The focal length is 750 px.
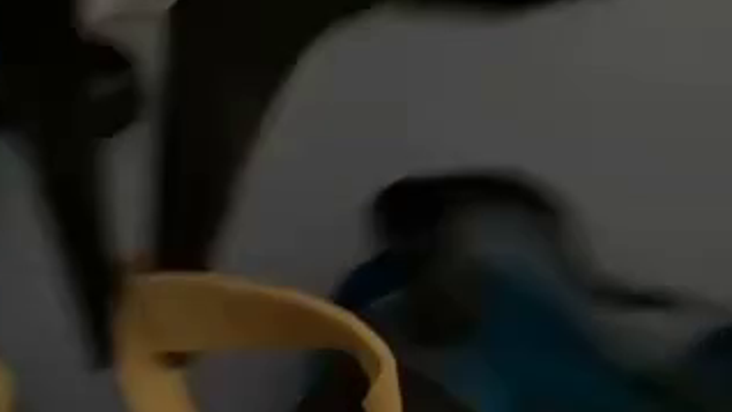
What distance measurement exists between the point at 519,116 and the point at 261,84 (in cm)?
20.4

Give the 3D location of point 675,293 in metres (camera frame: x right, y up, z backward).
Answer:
(0.098, -0.028, -0.246)

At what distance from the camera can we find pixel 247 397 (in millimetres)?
212

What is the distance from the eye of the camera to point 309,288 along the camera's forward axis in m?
0.242

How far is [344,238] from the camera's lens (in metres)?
0.260

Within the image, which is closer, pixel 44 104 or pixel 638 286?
pixel 44 104

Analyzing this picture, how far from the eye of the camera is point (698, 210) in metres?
0.275

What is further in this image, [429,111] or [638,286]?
[429,111]

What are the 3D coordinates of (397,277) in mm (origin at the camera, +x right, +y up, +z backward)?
(8, -20, -210)

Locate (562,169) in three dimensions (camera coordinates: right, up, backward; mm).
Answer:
(73, 13, -290)

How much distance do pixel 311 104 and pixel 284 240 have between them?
0.258ft

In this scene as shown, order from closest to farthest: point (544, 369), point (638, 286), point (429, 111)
point (544, 369)
point (638, 286)
point (429, 111)

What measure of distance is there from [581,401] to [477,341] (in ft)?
0.099

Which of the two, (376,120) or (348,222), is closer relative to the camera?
(348,222)

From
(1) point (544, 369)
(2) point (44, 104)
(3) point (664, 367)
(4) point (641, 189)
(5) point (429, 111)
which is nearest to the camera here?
(2) point (44, 104)

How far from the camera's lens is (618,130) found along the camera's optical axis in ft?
1.011

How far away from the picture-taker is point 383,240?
21.2 cm

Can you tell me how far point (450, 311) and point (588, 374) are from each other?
0.043 meters

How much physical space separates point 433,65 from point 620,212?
0.358ft

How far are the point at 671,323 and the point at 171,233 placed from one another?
170mm

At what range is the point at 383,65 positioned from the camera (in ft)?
1.106

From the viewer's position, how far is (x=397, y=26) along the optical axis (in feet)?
1.186

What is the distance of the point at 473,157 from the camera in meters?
0.293
